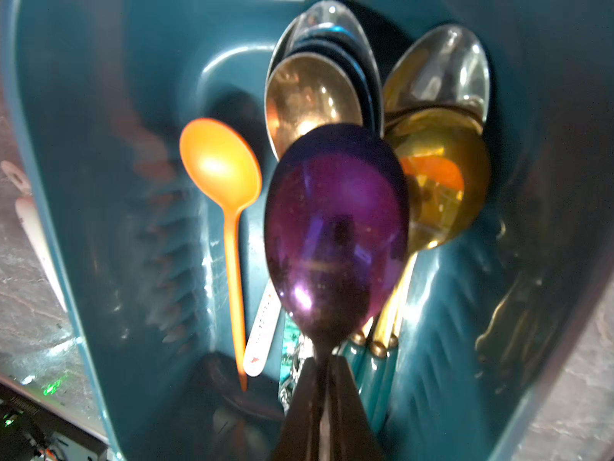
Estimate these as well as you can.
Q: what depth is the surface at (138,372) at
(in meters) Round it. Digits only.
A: 0.15
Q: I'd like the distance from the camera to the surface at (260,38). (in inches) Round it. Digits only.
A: 4
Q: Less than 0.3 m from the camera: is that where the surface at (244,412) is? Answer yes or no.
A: Yes.
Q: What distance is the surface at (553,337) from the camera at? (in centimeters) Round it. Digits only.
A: 6
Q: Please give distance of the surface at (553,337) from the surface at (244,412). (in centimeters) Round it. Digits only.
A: 19
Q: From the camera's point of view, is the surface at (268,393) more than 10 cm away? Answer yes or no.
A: Yes.
